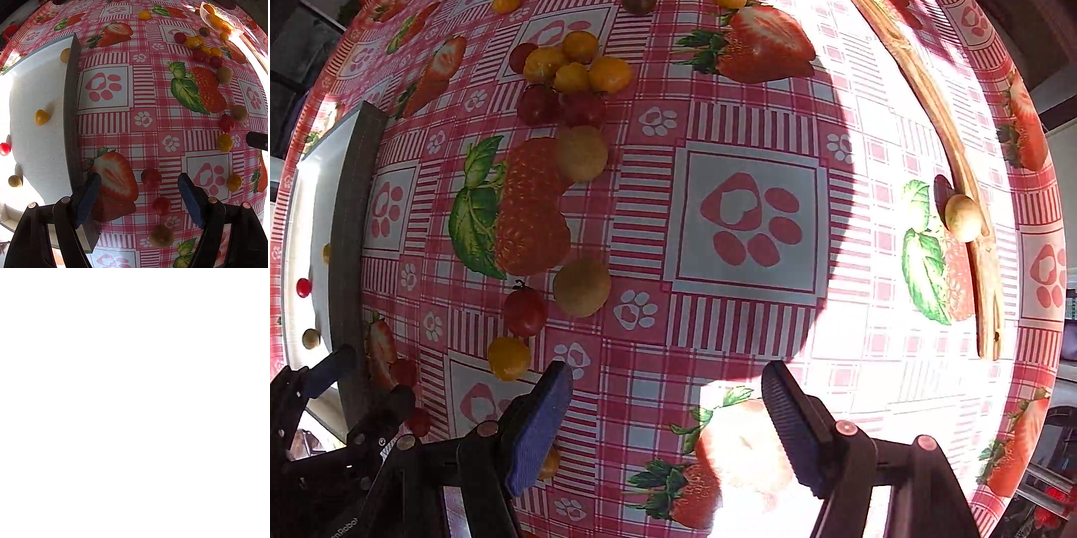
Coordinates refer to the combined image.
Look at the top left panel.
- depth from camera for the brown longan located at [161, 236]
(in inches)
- 4 inches
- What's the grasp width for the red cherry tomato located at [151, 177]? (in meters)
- 0.02 meters
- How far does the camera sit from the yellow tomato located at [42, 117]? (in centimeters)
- 12 centimeters
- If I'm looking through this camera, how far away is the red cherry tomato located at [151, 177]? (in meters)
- 0.12 meters
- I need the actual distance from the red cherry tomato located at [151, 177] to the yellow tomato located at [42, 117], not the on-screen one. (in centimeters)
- 15 centimeters
